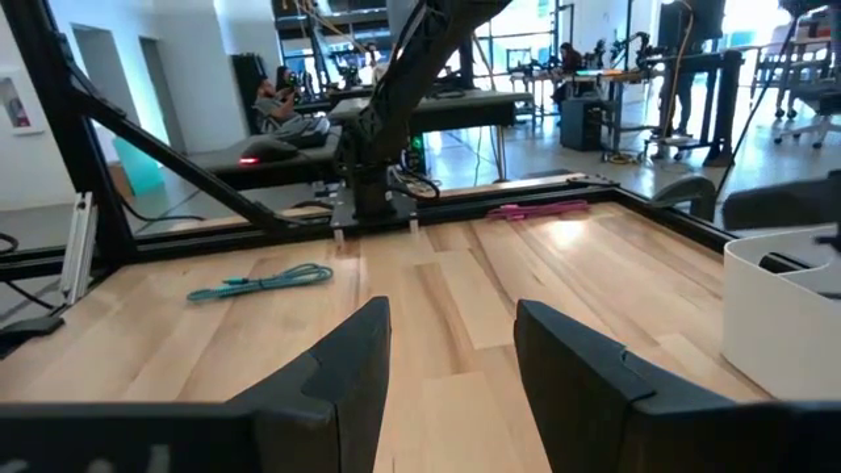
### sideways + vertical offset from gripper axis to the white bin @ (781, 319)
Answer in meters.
right: 0.21 m / down: 0.08 m

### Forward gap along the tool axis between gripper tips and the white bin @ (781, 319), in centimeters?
12 cm

